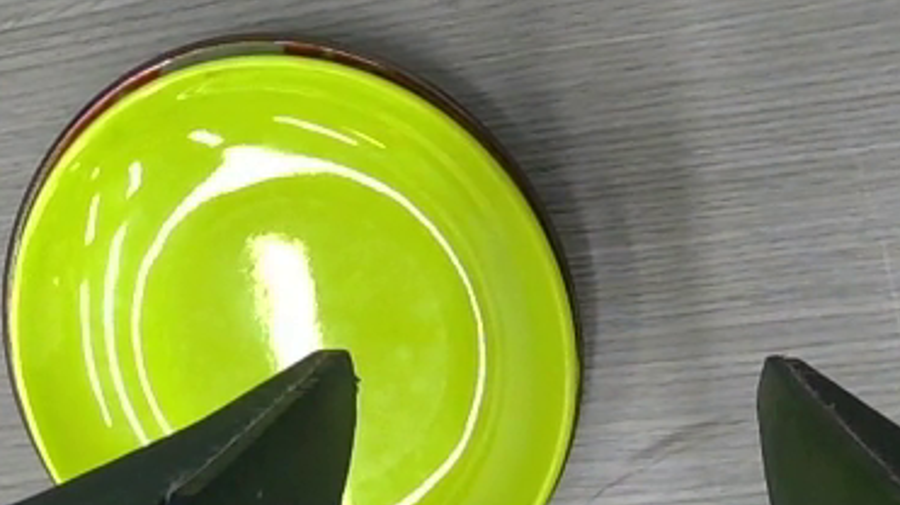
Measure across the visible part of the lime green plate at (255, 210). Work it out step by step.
Physical size ≈ 15.0 cm
Opposite edges: (44, 169), (559, 471)
Size in pixels = √((559 - 44)² + (471 - 169)²) = 597 px
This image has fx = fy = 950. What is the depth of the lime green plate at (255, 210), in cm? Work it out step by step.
Depth = focal length · physical size / size in pixels = 950 · 15.0 / 597 = 23.9 cm
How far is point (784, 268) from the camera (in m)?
0.24
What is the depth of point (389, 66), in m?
0.23
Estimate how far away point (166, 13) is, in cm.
25.3
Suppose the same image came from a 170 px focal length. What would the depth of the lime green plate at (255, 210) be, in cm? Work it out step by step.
Depth = focal length · physical size / size in pixels = 170 · 15.0 / 597 = 4.3 cm
